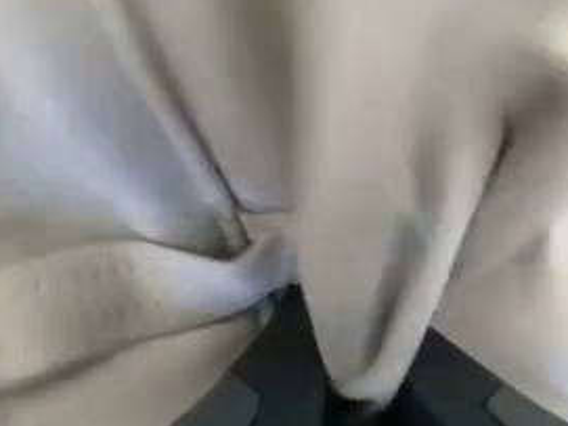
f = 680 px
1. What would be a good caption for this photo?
Folds of pale beige material fill the view above a dark gripper.
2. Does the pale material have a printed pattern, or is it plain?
plain, with no print
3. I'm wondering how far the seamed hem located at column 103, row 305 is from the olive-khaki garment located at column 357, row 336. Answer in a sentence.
I get 1.5 inches.
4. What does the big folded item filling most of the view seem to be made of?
fabric
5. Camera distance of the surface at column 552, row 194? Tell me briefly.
Somewhere near 4.1 inches.
